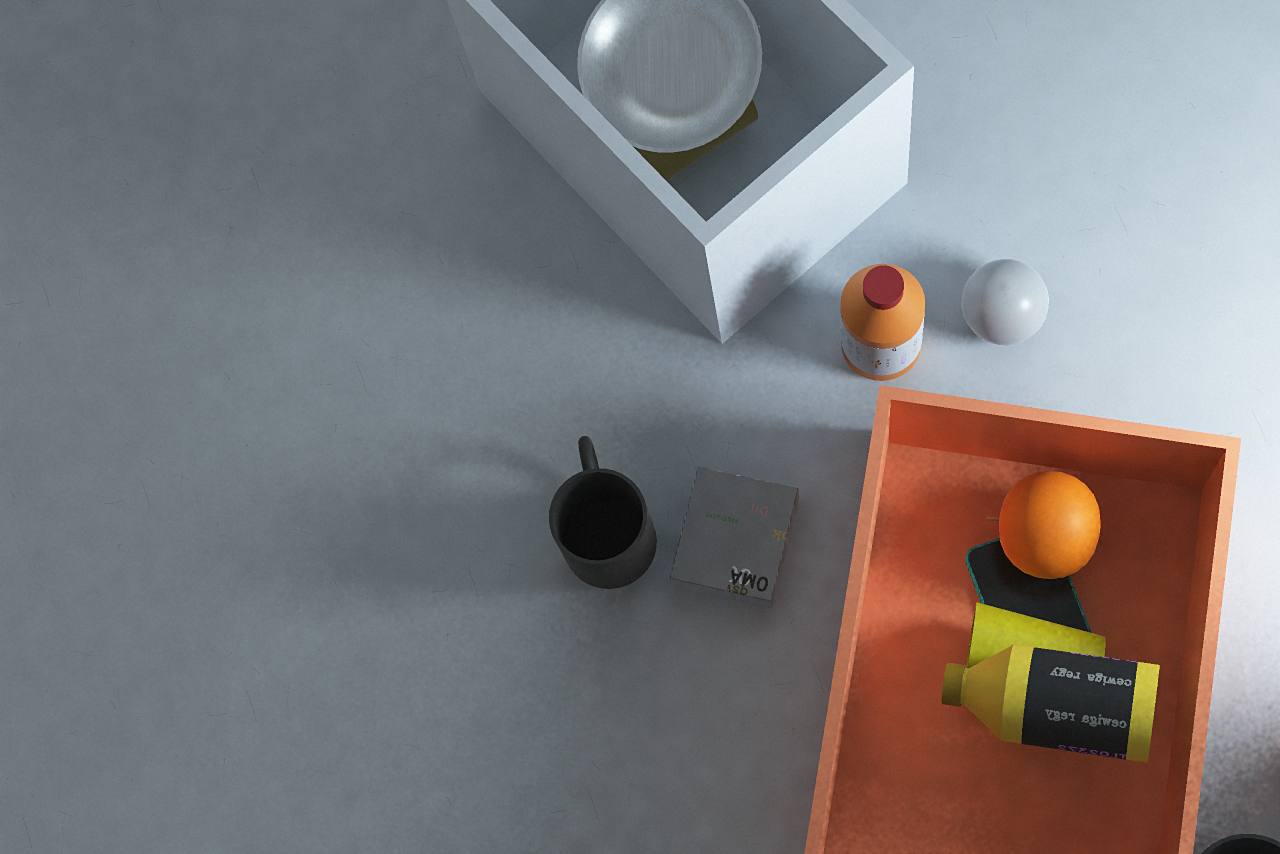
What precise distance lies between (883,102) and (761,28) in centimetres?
20.8

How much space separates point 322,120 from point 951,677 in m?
0.706

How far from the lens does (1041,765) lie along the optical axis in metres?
1.695

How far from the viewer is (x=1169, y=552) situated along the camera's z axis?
1.730m

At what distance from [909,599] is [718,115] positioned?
39.4cm

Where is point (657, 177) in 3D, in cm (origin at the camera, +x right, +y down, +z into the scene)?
(1.2, -17.7, 161.8)

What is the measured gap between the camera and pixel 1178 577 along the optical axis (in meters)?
1.724

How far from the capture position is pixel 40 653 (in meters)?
1.791

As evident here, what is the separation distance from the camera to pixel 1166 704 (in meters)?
1.699

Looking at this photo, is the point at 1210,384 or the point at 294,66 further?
the point at 294,66

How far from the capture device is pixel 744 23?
1692 millimetres

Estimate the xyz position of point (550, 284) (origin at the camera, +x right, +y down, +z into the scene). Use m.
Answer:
(-0.072, -0.115, 1.838)

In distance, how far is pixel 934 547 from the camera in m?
1.747

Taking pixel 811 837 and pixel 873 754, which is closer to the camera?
pixel 811 837

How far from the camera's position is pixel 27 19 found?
1.948m

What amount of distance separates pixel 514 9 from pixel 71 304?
44.0 cm

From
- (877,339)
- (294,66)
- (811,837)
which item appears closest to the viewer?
(811,837)
